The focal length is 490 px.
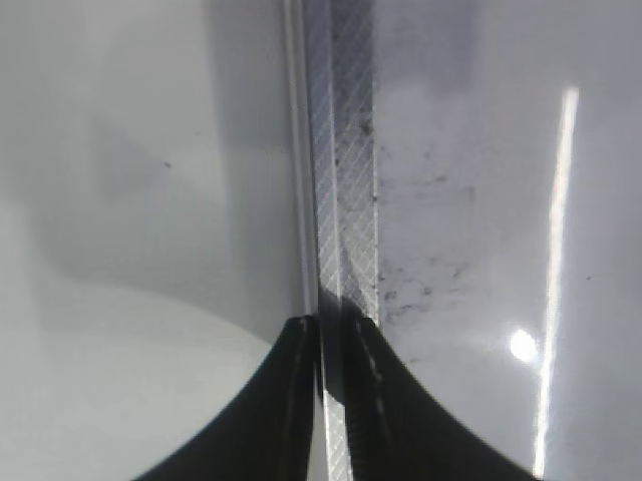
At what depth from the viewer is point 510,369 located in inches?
5.39

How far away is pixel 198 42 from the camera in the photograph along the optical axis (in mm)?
95

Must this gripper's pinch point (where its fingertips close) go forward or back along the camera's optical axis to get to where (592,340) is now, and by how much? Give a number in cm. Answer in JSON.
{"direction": "forward", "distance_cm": 2.2}

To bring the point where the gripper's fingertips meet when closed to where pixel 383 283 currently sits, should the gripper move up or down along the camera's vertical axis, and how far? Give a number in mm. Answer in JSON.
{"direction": "up", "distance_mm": 21}

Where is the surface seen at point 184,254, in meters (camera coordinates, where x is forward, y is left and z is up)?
(0.107, 0.030, -0.006)

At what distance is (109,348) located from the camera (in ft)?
0.355

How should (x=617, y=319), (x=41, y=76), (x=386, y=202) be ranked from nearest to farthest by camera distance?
(x=41, y=76)
(x=386, y=202)
(x=617, y=319)

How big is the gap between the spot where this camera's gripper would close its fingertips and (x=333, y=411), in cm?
1.1

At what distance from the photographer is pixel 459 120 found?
0.358 ft

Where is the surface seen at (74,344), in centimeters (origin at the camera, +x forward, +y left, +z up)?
(10.6, 5.2, -2.6)

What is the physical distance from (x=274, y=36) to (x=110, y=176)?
0.043 metres

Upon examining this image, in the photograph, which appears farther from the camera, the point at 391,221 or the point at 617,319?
the point at 617,319

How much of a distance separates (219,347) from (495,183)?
0.247ft

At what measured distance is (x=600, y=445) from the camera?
15.8 cm

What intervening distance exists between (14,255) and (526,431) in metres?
0.141

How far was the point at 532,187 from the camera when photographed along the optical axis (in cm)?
12.0

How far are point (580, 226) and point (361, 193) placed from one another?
0.062 m

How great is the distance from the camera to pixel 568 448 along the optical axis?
155 millimetres

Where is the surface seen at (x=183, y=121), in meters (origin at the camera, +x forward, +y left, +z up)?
(0.099, 0.028, 0.020)

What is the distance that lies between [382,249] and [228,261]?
0.115ft

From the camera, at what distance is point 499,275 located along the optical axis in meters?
0.125

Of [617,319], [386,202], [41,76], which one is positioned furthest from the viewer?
[617,319]

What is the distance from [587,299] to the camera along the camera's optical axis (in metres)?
0.136

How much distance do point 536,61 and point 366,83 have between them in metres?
0.040

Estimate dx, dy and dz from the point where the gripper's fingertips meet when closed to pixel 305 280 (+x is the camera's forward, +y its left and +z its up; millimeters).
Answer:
(-4, 6, 22)

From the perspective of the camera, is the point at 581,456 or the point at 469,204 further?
the point at 581,456

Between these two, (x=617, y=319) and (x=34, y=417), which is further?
(x=617, y=319)
